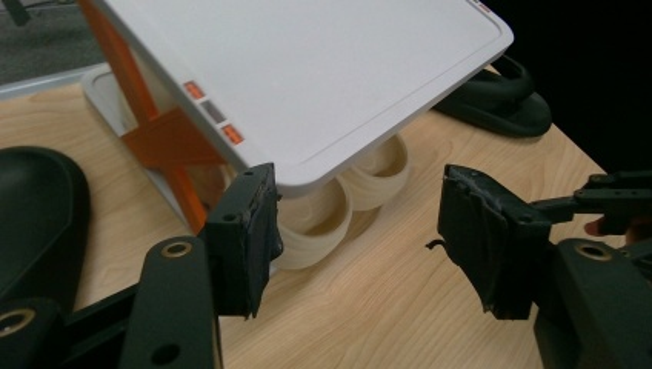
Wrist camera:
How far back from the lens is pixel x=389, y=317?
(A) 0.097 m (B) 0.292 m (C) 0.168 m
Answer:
B
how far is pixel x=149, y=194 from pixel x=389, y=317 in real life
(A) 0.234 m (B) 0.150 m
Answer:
A
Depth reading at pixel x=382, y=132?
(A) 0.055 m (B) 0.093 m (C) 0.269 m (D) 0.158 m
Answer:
D
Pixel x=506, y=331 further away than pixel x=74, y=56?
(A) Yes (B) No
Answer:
B
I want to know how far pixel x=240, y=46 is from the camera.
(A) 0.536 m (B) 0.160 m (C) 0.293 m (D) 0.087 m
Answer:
B
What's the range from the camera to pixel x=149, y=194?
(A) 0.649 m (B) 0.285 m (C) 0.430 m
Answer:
B
